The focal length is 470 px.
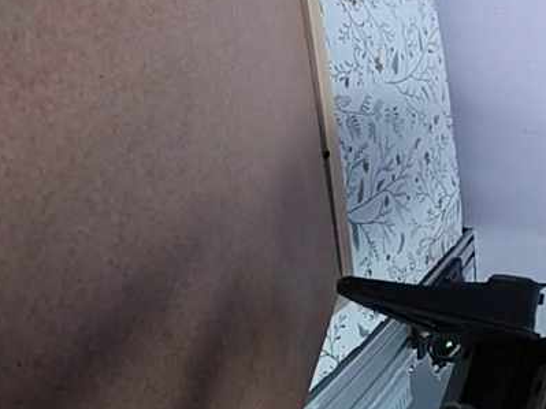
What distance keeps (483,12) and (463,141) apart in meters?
0.213

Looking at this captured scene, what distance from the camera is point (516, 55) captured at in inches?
24.72

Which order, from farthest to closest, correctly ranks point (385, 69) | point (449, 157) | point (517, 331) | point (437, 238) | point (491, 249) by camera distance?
point (491, 249)
point (449, 157)
point (437, 238)
point (385, 69)
point (517, 331)

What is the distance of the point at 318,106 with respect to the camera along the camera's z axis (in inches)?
12.06

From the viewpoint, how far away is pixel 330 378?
369 millimetres

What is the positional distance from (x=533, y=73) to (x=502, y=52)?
5.7 cm

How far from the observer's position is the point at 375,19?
0.462 meters

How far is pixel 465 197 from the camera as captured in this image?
73.2 centimetres

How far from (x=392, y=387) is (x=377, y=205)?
7.82 inches

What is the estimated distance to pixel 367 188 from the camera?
429 millimetres

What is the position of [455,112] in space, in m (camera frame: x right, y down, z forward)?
(0.294, -0.148, 0.706)

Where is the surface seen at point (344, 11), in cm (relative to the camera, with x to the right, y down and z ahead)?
(6.5, -18.0, 40.6)

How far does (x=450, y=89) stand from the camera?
0.700 metres

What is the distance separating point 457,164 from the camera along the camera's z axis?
72.5cm

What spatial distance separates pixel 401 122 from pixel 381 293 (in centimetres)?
36.7

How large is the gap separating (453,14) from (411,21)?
180mm

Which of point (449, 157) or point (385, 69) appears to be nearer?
point (385, 69)

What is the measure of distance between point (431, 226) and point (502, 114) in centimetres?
24.7

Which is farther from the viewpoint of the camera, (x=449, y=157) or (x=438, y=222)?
(x=449, y=157)

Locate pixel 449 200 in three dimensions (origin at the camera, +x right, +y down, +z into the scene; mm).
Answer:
(255, -5, 641)

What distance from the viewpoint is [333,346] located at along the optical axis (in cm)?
37.5

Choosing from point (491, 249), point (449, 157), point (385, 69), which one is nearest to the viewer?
point (385, 69)

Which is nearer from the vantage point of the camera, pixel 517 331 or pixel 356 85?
pixel 517 331
